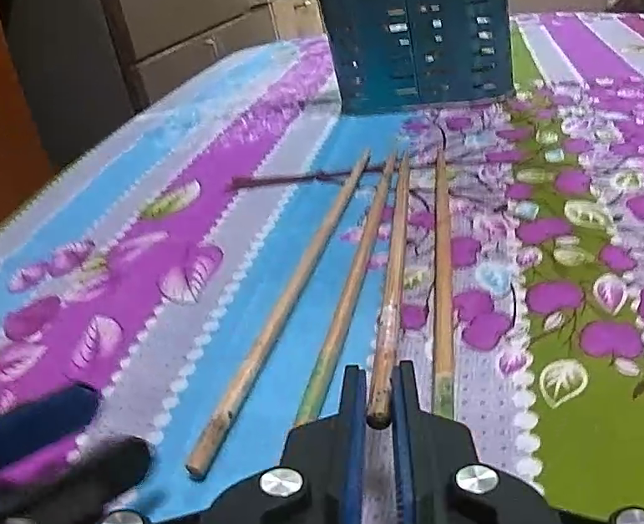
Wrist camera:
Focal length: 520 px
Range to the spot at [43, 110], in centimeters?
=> 104.2
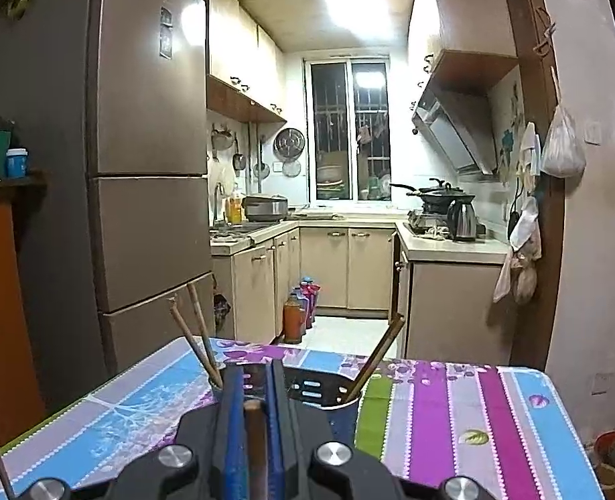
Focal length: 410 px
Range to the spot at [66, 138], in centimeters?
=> 91.6
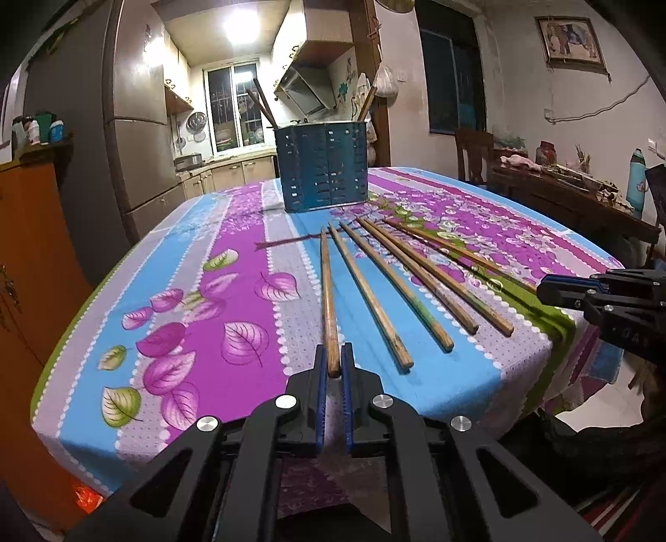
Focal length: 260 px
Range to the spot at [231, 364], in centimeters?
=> 14.9
